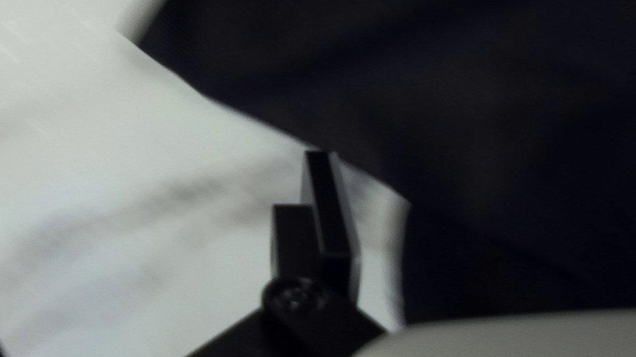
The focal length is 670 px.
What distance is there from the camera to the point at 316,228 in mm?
116

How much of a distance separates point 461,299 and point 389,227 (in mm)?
39

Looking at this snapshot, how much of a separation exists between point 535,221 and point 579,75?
0.06m

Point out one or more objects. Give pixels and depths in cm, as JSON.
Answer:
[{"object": "dark cloth", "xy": [474, 12], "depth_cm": 23.5}]

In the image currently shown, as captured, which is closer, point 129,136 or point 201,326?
point 129,136

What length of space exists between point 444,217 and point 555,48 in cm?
7.1

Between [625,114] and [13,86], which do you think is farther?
[625,114]

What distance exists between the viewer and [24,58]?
225 millimetres

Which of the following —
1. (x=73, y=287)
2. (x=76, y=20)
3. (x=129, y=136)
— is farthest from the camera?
(x=73, y=287)

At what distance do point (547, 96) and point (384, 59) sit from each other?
0.191 ft

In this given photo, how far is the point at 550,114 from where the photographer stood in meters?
0.24

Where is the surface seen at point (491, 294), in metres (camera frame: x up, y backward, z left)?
(-0.046, -0.272, -0.067)

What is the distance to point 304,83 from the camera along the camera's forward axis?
0.786ft

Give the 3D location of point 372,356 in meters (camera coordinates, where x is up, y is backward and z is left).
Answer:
(-0.020, -0.077, -0.006)

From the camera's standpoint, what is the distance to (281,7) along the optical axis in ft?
0.75

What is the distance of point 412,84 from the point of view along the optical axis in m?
0.24

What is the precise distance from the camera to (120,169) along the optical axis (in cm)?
25.0

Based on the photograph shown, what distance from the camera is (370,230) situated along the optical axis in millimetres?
280
